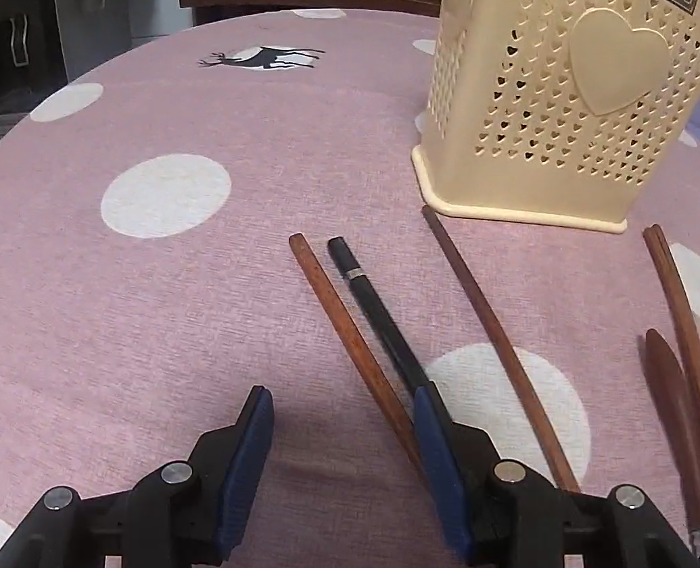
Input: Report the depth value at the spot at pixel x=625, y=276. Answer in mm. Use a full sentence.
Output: The spot at pixel x=625, y=276 lies at roughly 186 mm from the camera.
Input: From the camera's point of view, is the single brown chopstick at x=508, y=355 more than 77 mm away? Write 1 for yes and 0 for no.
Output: 1
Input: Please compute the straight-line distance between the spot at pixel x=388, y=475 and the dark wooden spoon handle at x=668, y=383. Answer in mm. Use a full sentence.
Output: The Euclidean distance from the spot at pixel x=388, y=475 to the dark wooden spoon handle at x=668, y=383 measures 124 mm.
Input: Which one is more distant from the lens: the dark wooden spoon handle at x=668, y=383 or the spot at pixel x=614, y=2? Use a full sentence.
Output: When the dark wooden spoon handle at x=668, y=383 and the spot at pixel x=614, y=2 are compared by camera distance, the farther is the dark wooden spoon handle at x=668, y=383.
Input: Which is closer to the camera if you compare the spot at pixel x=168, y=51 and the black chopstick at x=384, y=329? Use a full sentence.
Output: Of the black chopstick at x=384, y=329 and the spot at pixel x=168, y=51, the one nearer the lens is the black chopstick at x=384, y=329.
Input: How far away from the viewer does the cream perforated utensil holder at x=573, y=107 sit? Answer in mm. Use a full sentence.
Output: The distance between the lens and the cream perforated utensil holder at x=573, y=107 is 150 mm.
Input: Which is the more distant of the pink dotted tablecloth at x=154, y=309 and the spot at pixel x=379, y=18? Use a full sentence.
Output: Given the pink dotted tablecloth at x=154, y=309 and the spot at pixel x=379, y=18, the farther one from the lens is the spot at pixel x=379, y=18.
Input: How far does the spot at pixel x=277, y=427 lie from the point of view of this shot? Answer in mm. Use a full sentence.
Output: The spot at pixel x=277, y=427 has a depth from the camera of 124 mm.
